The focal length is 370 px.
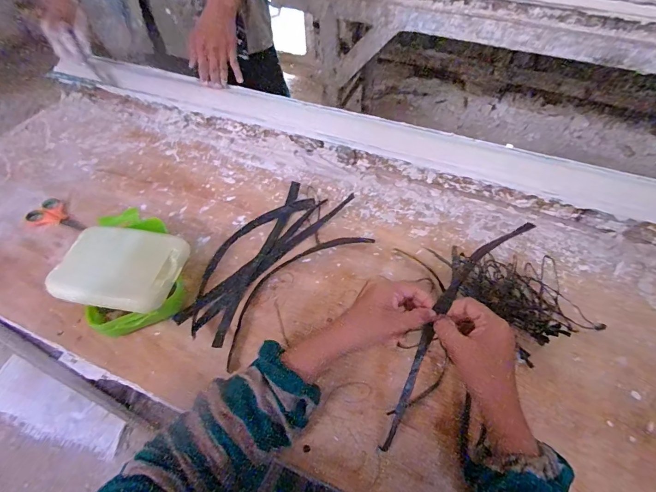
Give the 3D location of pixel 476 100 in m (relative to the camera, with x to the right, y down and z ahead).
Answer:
(0.878, -0.861, 2.165)

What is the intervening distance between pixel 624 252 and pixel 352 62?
3.895ft

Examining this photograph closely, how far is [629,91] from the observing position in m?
1.896

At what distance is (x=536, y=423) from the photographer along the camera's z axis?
41.6 cm

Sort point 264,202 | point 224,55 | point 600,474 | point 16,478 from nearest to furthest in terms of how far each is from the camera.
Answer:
point 600,474, point 264,202, point 224,55, point 16,478

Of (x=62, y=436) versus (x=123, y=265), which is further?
(x=62, y=436)

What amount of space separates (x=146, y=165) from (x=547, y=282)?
2.337 feet

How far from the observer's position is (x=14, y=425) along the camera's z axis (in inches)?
45.76

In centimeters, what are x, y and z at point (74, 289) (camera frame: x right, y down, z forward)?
(-31.4, 5.4, 45.3)

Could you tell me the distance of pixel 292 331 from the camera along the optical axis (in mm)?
484

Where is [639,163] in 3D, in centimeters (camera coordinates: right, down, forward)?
(167.2, -44.4, 196.3)

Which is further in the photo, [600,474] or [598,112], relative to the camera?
[598,112]

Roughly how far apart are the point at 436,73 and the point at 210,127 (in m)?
1.847

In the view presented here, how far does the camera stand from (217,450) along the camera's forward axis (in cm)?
35.2

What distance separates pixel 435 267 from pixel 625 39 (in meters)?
1.090

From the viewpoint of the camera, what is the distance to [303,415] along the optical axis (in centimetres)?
37.9

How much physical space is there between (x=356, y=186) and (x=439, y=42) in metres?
1.888

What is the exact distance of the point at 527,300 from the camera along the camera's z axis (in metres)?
0.489

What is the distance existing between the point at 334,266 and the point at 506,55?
6.890ft

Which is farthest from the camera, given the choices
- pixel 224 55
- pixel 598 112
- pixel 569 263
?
pixel 598 112

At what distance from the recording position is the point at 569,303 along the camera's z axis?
19.47 inches

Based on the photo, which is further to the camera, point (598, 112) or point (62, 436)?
point (598, 112)

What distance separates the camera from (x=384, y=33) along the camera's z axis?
132.8cm
